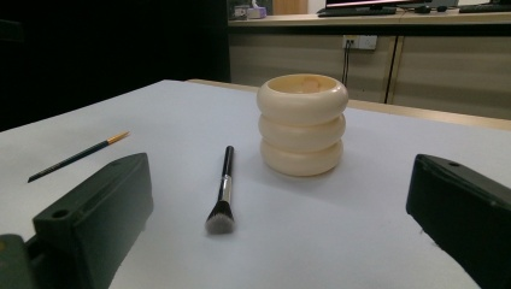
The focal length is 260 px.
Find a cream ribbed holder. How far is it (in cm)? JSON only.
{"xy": [303, 99], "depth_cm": 26.1}
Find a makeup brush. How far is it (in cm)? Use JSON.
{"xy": [221, 219], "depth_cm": 23.7}
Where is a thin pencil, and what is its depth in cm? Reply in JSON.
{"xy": [121, 135], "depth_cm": 43.1}
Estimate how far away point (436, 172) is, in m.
0.074
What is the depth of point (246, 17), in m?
1.940
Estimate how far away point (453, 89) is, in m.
1.290
